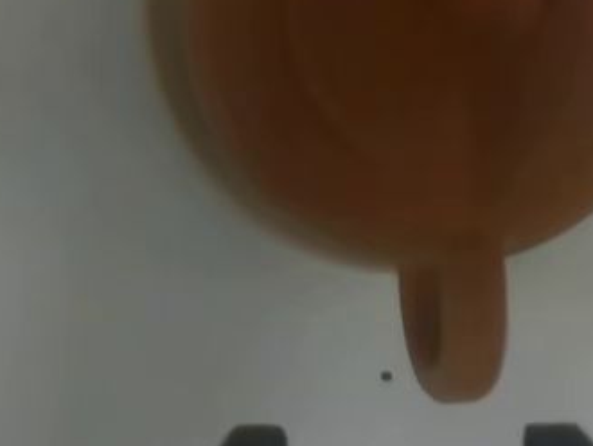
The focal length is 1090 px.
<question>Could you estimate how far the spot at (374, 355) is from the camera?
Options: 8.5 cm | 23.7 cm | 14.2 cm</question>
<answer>23.7 cm</answer>
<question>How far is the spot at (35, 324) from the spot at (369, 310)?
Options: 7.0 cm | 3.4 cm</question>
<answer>7.0 cm</answer>
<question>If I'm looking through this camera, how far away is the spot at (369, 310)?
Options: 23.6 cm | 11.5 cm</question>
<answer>23.6 cm</answer>
